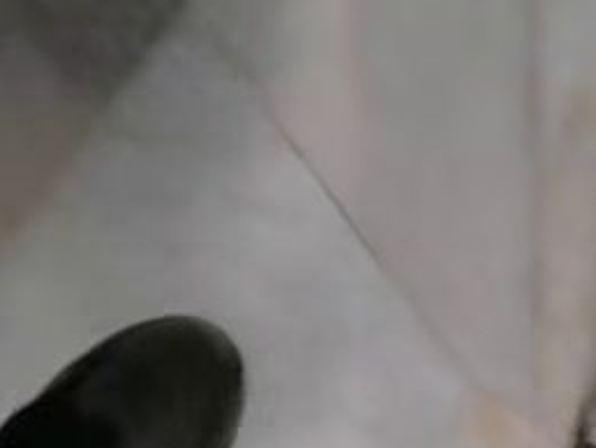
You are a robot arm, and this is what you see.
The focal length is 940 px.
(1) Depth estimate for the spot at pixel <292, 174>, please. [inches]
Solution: about 25.6 inches
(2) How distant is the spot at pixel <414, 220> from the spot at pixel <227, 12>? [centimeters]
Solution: about 18.7 centimeters
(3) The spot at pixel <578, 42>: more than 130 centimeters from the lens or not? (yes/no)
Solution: no
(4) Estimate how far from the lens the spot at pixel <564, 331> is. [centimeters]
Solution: about 63.8 centimeters
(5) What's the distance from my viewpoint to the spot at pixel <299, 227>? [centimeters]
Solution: about 64.8 centimeters
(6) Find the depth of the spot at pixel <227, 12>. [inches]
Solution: about 25.8 inches
